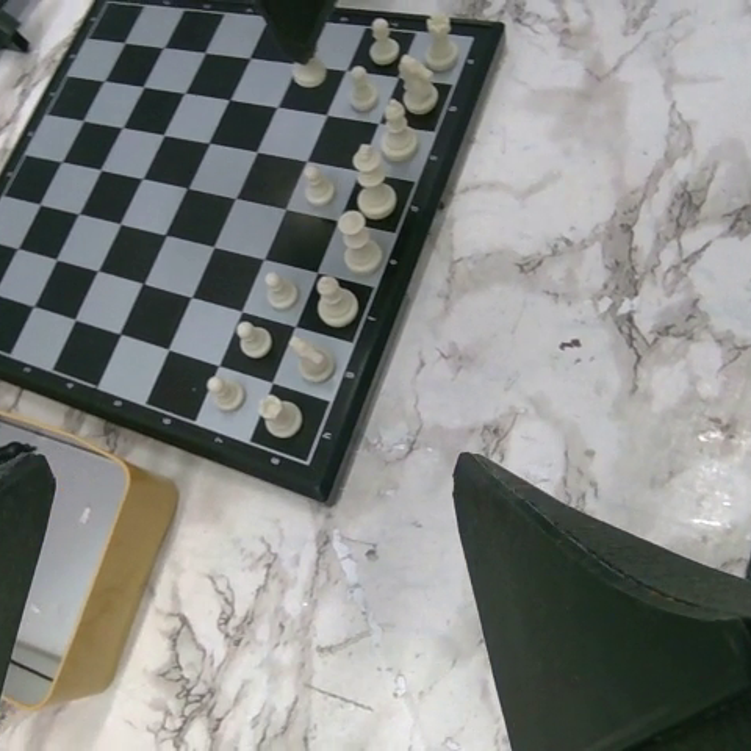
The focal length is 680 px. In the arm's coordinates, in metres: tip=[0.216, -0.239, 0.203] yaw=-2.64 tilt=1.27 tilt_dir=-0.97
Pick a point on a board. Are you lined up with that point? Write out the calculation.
Board: pixel (141, 222)
Where the gripper would land if lowered vertically: (381, 566)
Offset right in the picture: about -0.125 m
Offset up in the picture: about 0.197 m
Picture right, in the arm's axes = (cos(yaw), sin(yaw)) = (cos(-2.64), sin(-2.64)) = (-0.877, -0.481)
Picture up, in the arm's axes = (-sin(yaw), cos(yaw)) = (0.481, -0.877)
Move = offset right * picture right + offset up * picture up = -0.125 * (-0.877, -0.481) + 0.197 * (0.481, -0.877) = (0.204, -0.113) m
Target = tip + move = (0.216, -0.239) + (0.204, -0.113) = (0.420, -0.352) m
Distance to move = sqrt(0.204^2 + (-0.113)^2) = 0.233 m
Lined up (within 0.02 m)? 0.233 >= 0.02, so no
